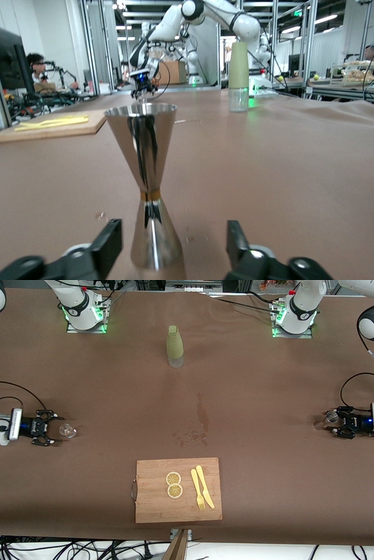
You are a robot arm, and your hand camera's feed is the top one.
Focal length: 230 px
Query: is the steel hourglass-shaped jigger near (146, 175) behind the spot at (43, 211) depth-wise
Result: Nope.
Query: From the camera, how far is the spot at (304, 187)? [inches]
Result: 10.6 inches.
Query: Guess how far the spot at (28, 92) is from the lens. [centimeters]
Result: 118.1 centimeters.
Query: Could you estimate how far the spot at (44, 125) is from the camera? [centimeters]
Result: 60.5 centimeters.
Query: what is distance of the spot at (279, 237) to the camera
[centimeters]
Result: 18.9 centimeters.
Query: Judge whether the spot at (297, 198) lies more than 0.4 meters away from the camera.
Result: Nope.
